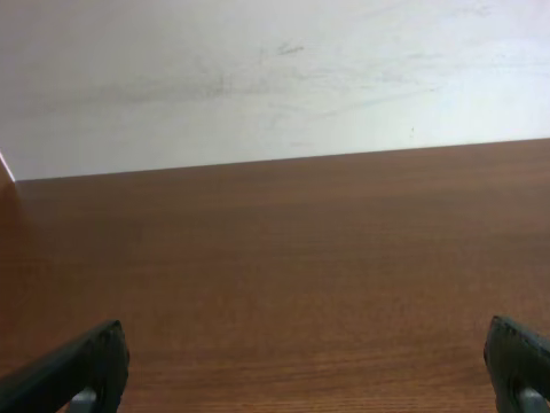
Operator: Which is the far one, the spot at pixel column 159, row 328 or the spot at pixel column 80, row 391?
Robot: Farther: the spot at pixel column 159, row 328
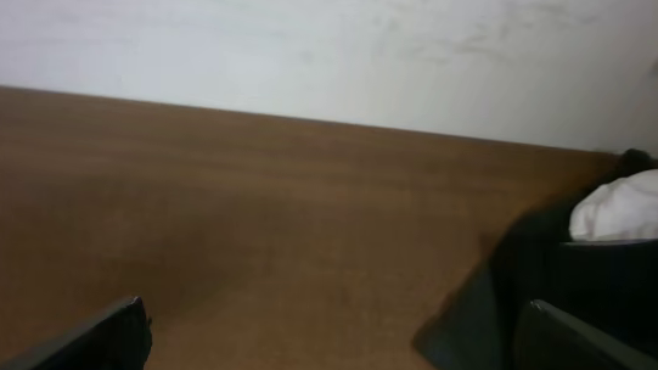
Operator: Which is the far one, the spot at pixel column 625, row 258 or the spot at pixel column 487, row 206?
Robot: Farther: the spot at pixel column 487, row 206
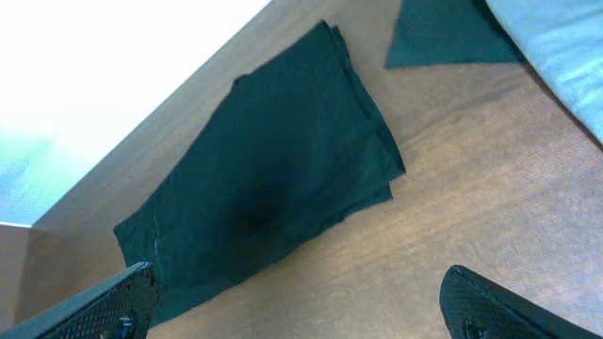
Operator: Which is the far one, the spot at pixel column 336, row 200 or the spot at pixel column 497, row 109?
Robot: Farther: the spot at pixel column 336, row 200
